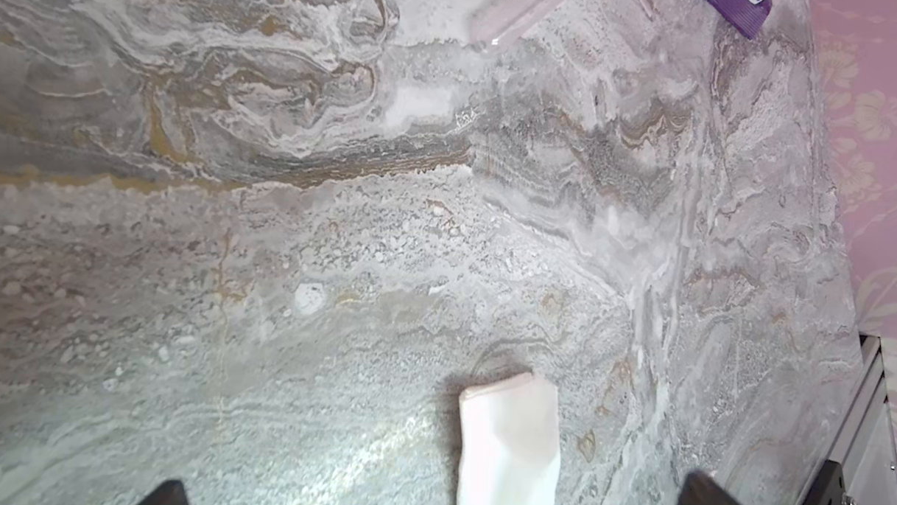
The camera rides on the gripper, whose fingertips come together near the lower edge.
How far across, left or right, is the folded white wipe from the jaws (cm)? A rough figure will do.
Right 3 centimeters
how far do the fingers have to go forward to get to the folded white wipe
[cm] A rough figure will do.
8 centimeters
